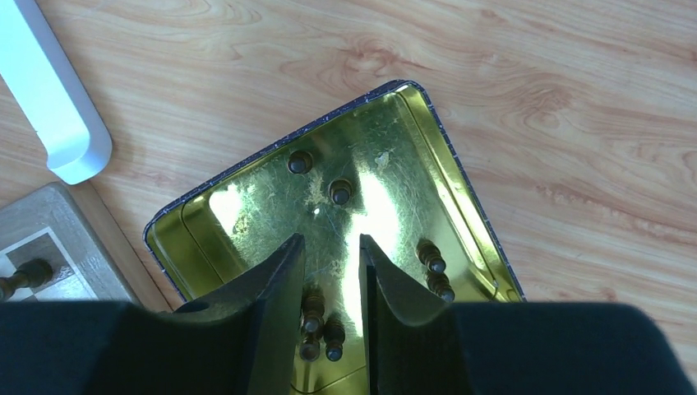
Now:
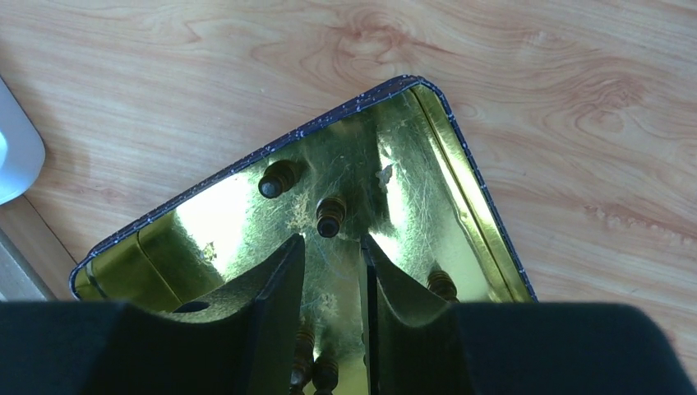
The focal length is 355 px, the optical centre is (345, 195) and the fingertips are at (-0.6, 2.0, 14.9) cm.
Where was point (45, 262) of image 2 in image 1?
[106, 234]
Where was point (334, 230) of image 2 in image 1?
[345, 198]
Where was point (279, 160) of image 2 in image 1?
[299, 149]
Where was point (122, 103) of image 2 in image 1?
[177, 105]
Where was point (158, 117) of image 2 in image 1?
[204, 116]
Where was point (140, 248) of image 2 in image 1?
[182, 221]
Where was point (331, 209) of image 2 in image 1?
[342, 184]
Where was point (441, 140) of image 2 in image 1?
[424, 134]
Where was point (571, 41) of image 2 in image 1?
[516, 61]
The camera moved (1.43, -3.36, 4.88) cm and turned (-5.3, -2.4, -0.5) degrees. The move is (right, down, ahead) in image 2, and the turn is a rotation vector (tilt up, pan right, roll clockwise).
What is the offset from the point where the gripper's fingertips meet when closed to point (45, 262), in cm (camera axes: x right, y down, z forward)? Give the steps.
Same point in image 1: (106, 234)
Lens distortion: small
Corrected for the turn = (106, 234) rotated by (5.3, 2.4, 0.5) degrees = (128, 198)
Disparity in x = 128 - 45 = 83 px
Pixels from centre = 128 - 345 = -217 px
Depth = (focal length * move right - pixels from centre * move ahead) / disparity = (355 * 1.43 - (-217) * 4.88) / 83 = (507.65 - (-1058.96)) / 83 = 1566.61 / 83 = 18.9 cm
Right of the camera: about -16.2 cm
Down from the camera: about 3.6 cm
From the fingertips = (right, down, depth) - fingertips = (-16.2, 3.6, 18.9) - (-0.6, 2.0, 14.9) = (-15.6, 1.6, 4.0) cm
Would the fingertips close on that exact spot? no
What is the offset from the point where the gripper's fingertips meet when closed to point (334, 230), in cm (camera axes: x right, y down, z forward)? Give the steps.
Same point in image 1: (345, 198)
Lens distortion: small
Corrected for the turn = (345, 198) rotated by (5.3, 2.4, 0.5) degrees = (360, 165)
Disparity in y = 165 - 230 = -65 px
Pixels from centre = 165 - 195 = -30 px
Depth = (focal length * move down - pixels from centre * move ahead) / disparity = (355 * (-3.36) - (-30) * 4.88) / (-65) = (-1192.8 - (-146.4)) / (-65) = -1046.4 / (-65) = 16.1 cm
Right of the camera = (x - centre x) * depth / focal length = (334 - 345) * 16.1 / 355 = -0.5 cm
Down from the camera = (y - centre y) * depth / focal length = (230 - 195) * 16.1 / 355 = 1.6 cm
From the fingertips = (right, down, depth) - fingertips = (-0.5, 1.6, 16.1) - (-0.6, 2.0, 14.9) = (0.1, -0.4, 1.2) cm
Would the fingertips close on that exact spot? maybe
